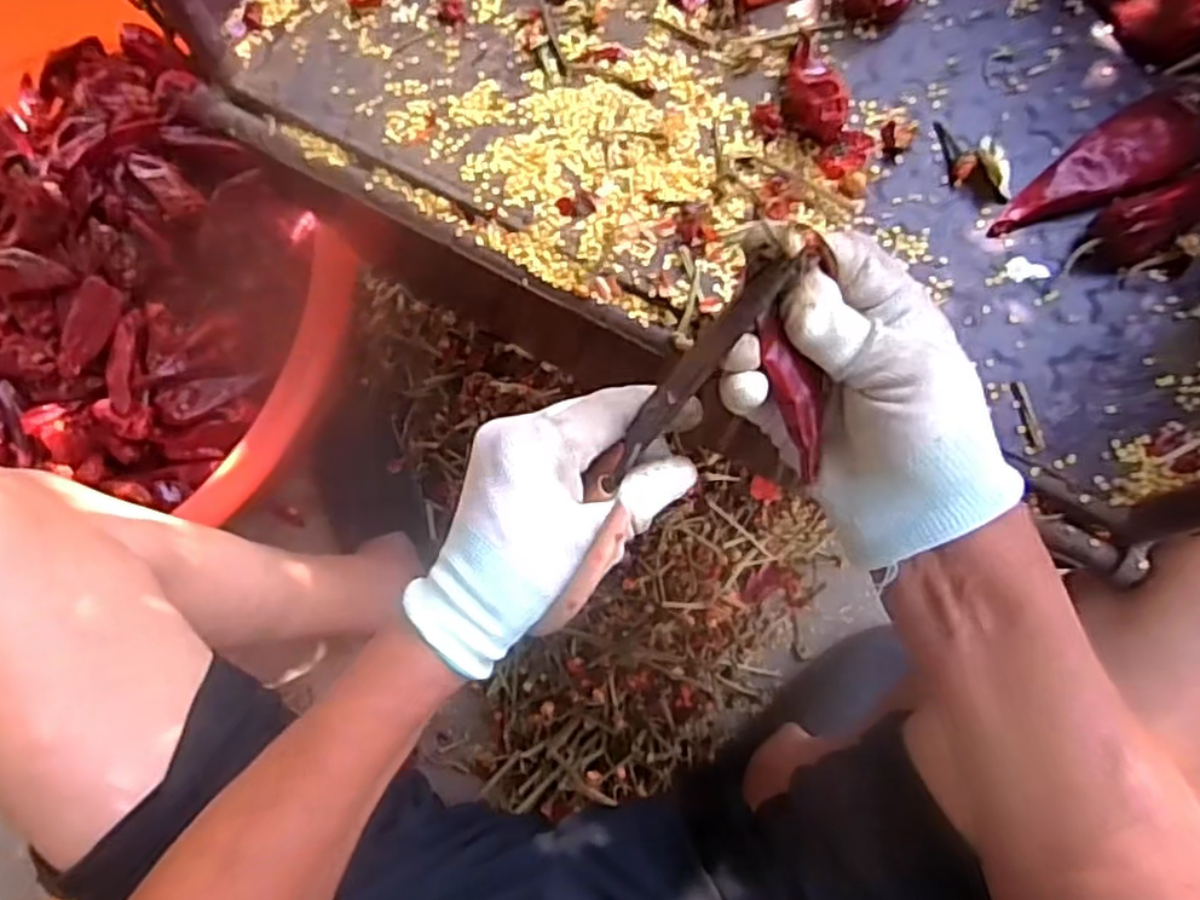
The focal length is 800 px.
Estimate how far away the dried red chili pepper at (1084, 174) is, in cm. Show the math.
Edges: (988, 235), (1198, 114)
True size ≈ 11.0 cm
Size in pixels = √((1198 − 988)² + (235 − 114)²) = 242 px
Depth = focal length × true size / size in pixels = 800 × 11.0 / 242 = 36.4 cm
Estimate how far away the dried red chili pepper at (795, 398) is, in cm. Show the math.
Edges: (762, 325), (818, 471)
True size ≈ 6.1 cm
Size in pixels = √((818 − 762)² + (471 − 325)²) = 156 px
Depth = focal length × true size / size in pixels = 800 × 6.1 / 156 = 31.3 cm
